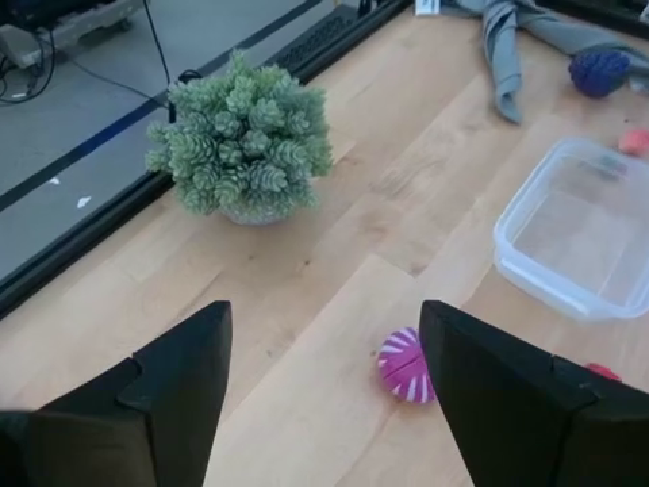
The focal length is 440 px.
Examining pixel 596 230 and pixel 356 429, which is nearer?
pixel 356 429

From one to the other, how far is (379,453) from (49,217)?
1.652 meters

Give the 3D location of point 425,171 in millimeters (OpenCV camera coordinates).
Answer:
(105, -76, 472)

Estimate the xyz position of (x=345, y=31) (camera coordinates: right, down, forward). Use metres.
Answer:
(0.027, -0.283, 0.589)

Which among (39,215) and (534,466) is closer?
(534,466)

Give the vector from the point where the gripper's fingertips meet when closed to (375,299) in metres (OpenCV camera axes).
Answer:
(0.041, 0.028, 0.272)

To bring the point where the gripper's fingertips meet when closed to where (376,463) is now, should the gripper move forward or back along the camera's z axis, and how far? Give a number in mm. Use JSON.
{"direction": "forward", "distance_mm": 198}

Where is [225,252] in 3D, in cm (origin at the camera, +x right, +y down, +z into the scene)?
(-9.3, 0.8, 40.2)

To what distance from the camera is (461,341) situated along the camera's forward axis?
0.088 meters

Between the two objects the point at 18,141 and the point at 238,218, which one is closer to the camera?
the point at 238,218

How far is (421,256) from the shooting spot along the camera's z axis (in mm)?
410

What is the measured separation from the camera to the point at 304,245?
410 millimetres

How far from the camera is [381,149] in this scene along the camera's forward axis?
488mm

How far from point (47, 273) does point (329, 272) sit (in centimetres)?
25.3

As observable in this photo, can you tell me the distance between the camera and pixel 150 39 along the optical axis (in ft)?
7.274

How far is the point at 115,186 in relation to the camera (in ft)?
5.401

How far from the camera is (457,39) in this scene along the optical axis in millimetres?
619

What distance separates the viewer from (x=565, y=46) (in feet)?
1.964

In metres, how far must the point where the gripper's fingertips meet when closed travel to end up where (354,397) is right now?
0.244

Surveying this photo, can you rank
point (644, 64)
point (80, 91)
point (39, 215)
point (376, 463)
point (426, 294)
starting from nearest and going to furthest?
point (376, 463), point (426, 294), point (644, 64), point (39, 215), point (80, 91)

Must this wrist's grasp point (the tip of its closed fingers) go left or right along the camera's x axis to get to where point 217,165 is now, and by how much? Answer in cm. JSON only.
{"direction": "left", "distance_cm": 8.2}

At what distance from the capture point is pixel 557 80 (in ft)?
1.881

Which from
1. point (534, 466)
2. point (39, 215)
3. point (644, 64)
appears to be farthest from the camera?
point (39, 215)

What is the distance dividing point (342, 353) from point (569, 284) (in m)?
0.179

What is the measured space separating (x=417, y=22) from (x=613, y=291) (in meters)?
0.450

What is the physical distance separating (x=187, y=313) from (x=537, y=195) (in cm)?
34.9
